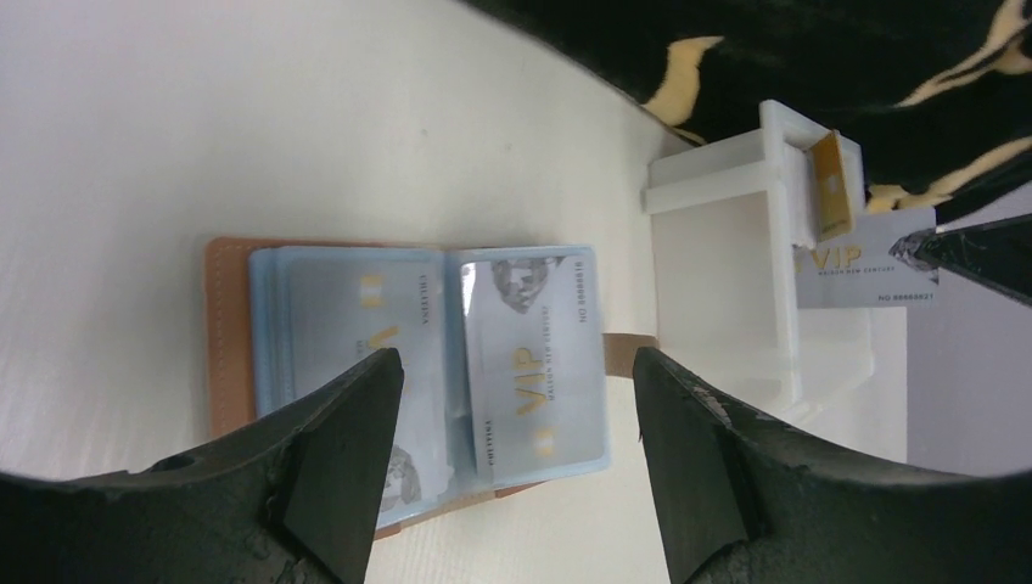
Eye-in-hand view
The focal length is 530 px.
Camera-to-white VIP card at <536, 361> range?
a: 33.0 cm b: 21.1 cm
b
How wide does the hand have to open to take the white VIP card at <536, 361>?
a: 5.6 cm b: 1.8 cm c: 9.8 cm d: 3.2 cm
a
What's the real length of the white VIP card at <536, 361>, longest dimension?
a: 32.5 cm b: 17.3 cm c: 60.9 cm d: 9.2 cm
d
